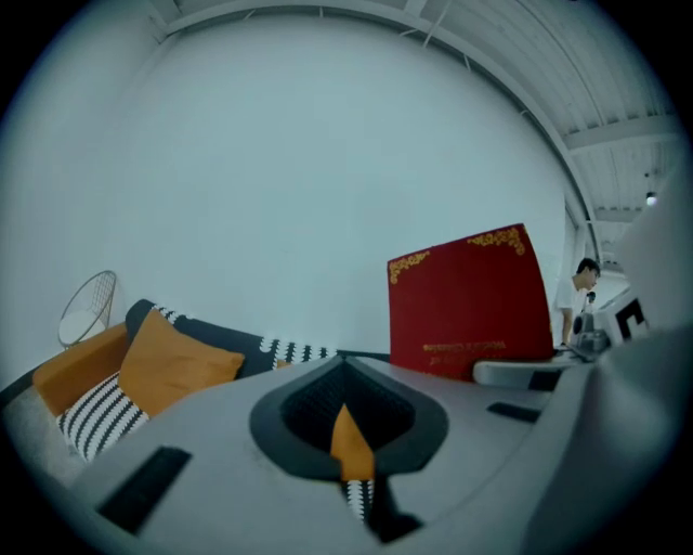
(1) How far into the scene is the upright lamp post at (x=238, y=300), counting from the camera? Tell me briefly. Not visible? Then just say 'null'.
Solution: null
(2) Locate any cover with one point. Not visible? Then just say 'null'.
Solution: (x=471, y=298)
